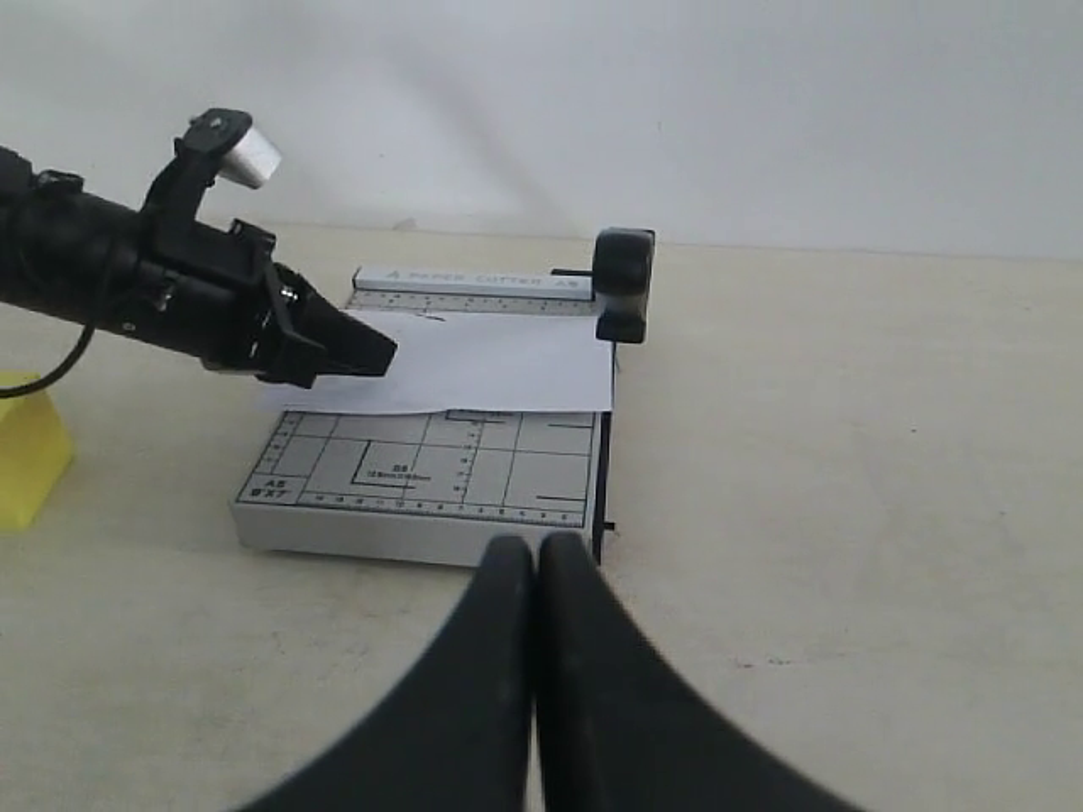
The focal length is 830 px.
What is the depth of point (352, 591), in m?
0.410
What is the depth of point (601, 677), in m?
0.079
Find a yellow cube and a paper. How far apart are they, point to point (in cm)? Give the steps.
Yellow cube: at (36, 444), depth: about 45.8 cm
Paper: at (479, 362), depth: about 49.5 cm
Offset across the image: about 24.2 cm
Depth offset = 49.5 - 45.8 = 3.7 cm
Total distance = sqrt(offset across the image^2 + depth offset^2) = sqrt(24.2^2 + 3.7^2) = 24.5 cm
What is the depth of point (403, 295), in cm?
56.0
